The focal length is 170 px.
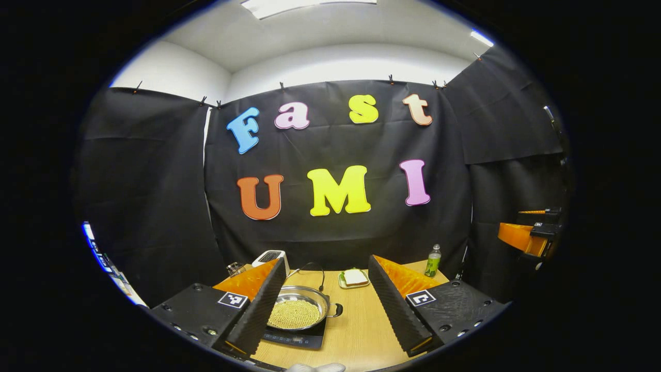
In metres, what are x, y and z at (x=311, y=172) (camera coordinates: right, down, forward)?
(-0.100, -0.104, 0.927)

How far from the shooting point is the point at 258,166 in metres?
0.931

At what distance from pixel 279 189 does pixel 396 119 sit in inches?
34.19

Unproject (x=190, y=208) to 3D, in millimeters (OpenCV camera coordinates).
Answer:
(-837, 133, 723)

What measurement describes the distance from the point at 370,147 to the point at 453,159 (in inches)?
21.68

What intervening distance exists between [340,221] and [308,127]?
65.7 centimetres

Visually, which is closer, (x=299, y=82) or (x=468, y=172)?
(x=468, y=172)

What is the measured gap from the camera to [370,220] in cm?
89.1

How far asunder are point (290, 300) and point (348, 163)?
2.711 feet

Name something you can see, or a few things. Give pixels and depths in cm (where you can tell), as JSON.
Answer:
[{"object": "worktop", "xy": [356, 330]}, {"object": "green bottle", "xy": [433, 261], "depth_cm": 53.6}, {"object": "induction cooktop", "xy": [295, 338]}, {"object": "pot", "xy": [298, 311], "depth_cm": 42.0}, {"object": "sandwich", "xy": [354, 278], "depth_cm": 66.0}]

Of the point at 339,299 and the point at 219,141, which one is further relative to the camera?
the point at 219,141

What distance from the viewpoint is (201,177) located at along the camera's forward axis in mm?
823

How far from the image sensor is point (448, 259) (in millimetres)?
756

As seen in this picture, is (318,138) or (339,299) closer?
(339,299)

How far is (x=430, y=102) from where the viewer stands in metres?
0.828

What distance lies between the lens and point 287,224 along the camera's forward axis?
91.6cm

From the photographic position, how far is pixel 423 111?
85.1 cm

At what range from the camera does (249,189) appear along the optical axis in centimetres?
91.8
